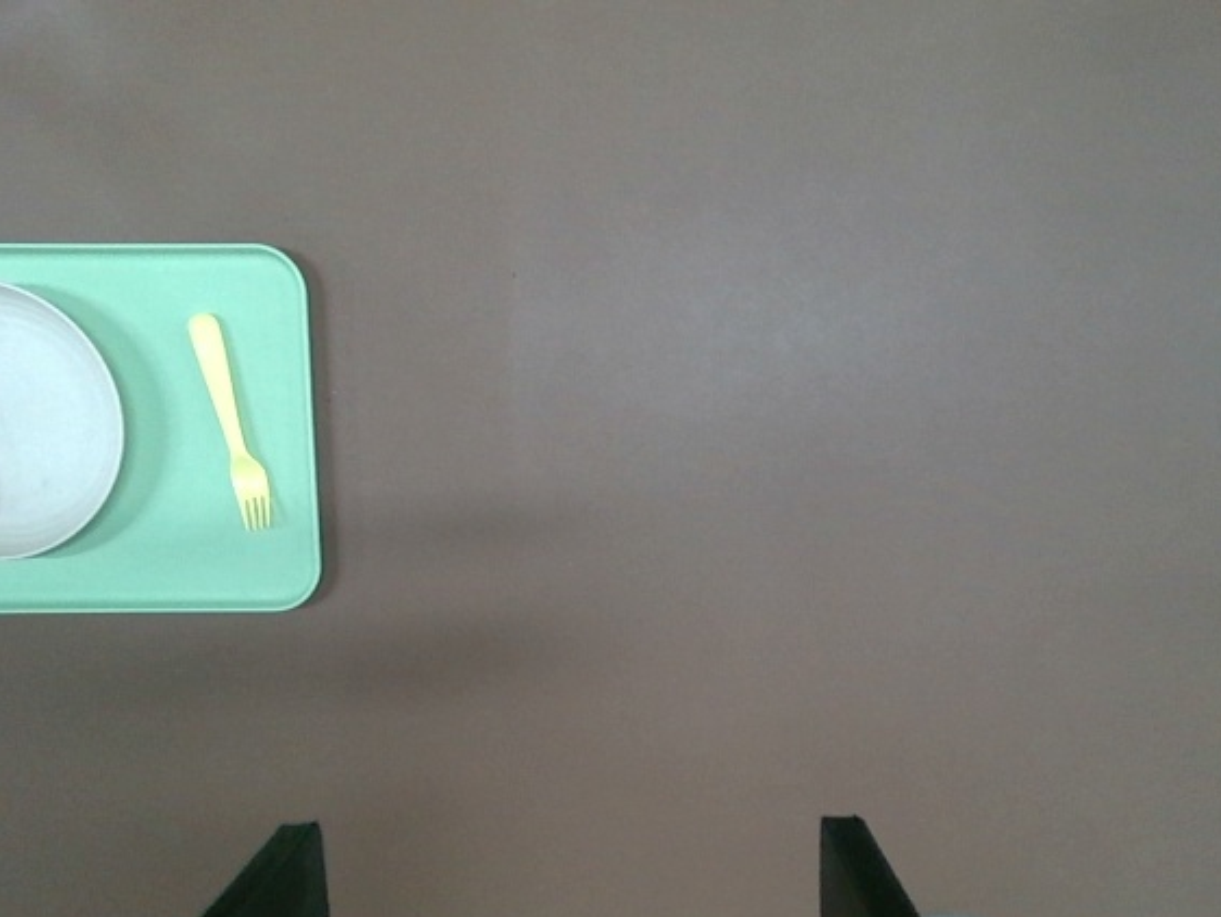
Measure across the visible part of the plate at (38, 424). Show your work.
Actual size ≈ 19.2 cm
Edge pixels: (27, 292), (27, 557)
Apparent size = 557 - 292 = 265 px
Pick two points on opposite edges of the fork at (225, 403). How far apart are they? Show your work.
Actual size ≈ 16.0 cm
Edge pixels: (198, 314), (264, 527)
Apparent size = √((264 - 198)² + (527 - 314)²) = 223 px
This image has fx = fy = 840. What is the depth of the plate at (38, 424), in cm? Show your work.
Distance from the camera = focal length × actual size / apparent size = 840 × 19.2 / 265 = 60.9 cm
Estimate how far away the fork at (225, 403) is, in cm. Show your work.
Distance from the camera = focal length × actual size / apparent size = 840 × 16.0 / 223 = 60.3 cm
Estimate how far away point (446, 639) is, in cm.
64.2
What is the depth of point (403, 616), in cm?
63.9
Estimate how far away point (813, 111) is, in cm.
59.4
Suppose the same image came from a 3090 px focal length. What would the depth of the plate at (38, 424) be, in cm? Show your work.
Distance from the camera = focal length × actual size / apparent size = 3090 × 19.2 / 265 = 223.9 cm
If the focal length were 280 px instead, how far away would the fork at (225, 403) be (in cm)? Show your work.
Distance from the camera = focal length × actual size / apparent size = 280 × 16.0 / 223 = 20.1 cm
